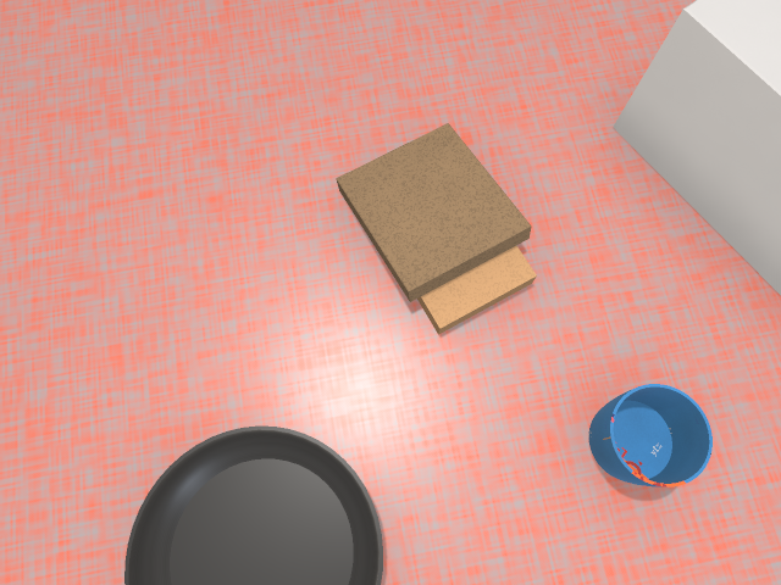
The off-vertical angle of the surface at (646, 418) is 90 deg.
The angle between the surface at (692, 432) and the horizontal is 88 deg.
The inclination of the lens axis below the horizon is 72 deg.
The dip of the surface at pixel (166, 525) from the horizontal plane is 31 deg.
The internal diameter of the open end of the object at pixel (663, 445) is 43 mm.
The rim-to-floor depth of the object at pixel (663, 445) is 35 mm.
